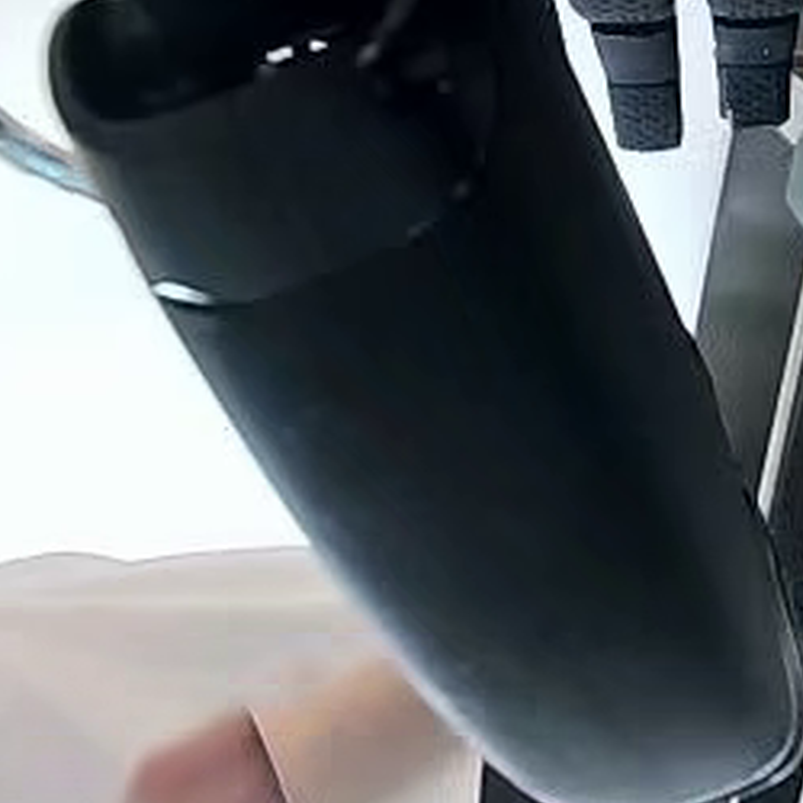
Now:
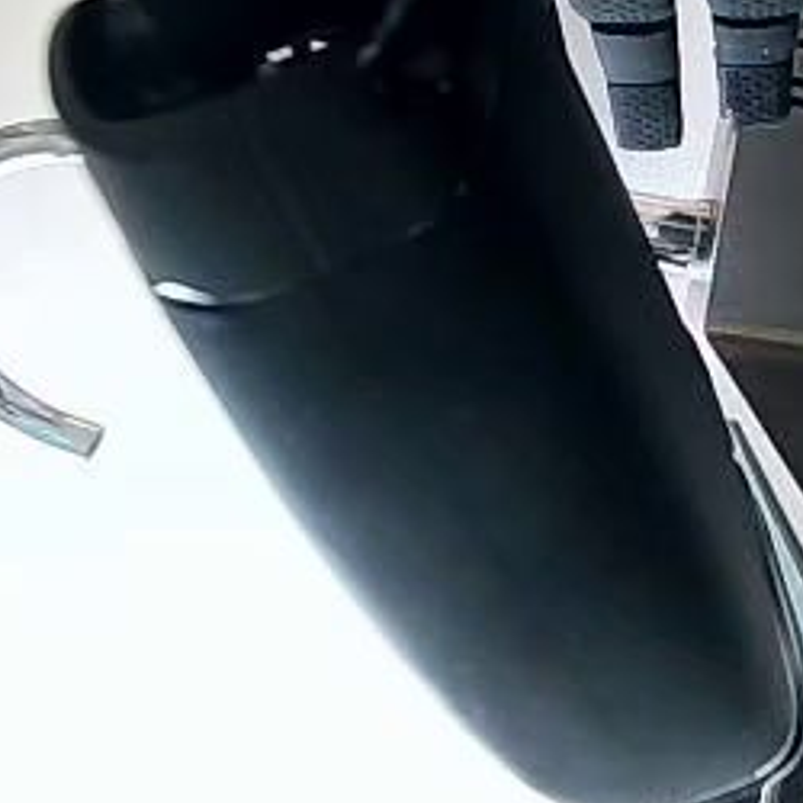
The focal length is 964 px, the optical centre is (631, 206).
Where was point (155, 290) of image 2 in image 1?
on the gripper
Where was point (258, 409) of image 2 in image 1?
on the gripper
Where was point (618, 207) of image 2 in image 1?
on the gripper
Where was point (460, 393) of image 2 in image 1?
on the gripper
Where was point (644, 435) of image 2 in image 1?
on the gripper
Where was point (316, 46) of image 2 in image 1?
on the gripper
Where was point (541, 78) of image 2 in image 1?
on the gripper
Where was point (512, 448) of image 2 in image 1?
on the gripper
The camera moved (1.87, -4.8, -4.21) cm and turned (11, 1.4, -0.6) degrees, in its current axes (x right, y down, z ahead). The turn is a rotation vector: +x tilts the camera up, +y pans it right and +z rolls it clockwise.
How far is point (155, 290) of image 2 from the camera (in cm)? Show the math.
In image 1: it moves with the camera, so can't triangulate
Depth ≈ 6.1 cm
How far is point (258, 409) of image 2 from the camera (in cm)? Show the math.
In image 1: it moves with the camera, so can't triangulate
Depth ≈ 6.3 cm
